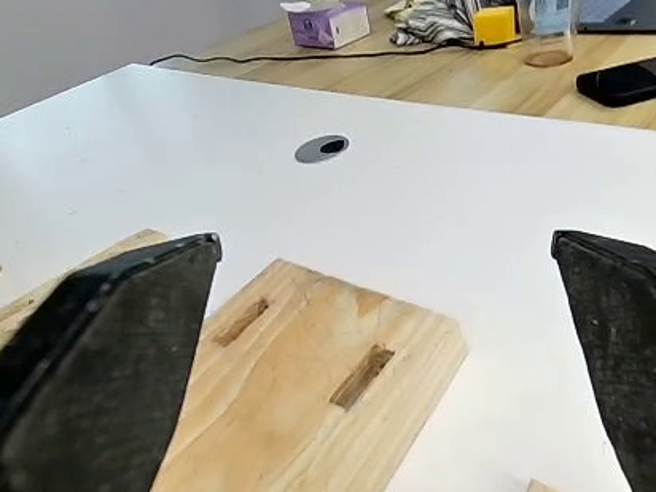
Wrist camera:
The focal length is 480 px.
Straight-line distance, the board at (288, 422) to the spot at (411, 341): 69 mm.
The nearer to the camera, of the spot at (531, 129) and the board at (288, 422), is the board at (288, 422).
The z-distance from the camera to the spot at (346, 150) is 503 mm.
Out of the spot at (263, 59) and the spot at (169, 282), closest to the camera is the spot at (169, 282).
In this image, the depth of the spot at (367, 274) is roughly 338 mm.
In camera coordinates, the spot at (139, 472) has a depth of 74 mm.
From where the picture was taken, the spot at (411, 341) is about 237 mm away.
